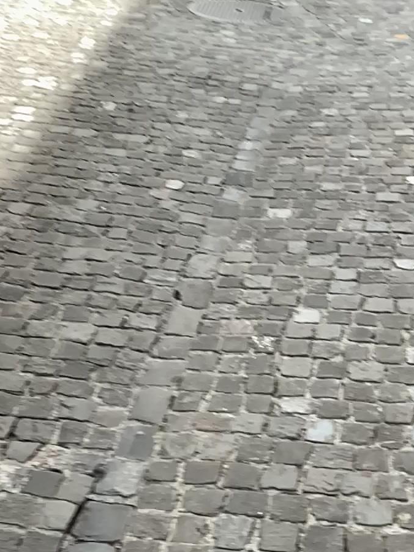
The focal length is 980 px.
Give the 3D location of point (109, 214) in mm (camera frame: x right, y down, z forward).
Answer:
(-379, -240, 3853)

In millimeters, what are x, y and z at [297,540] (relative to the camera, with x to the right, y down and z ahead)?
(205, 600, 2200)

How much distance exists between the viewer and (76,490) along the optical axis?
7.80ft

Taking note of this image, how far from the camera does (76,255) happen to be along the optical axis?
353cm

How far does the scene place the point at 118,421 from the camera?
2.63 meters

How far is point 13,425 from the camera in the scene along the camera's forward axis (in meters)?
2.60

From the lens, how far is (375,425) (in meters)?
2.58

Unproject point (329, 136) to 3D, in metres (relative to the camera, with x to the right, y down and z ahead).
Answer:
(0.59, -0.67, 4.68)

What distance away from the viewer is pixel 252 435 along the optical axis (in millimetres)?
2569

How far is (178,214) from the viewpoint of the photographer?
12.7ft

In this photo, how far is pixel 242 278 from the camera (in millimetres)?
3386

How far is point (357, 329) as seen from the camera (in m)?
3.04
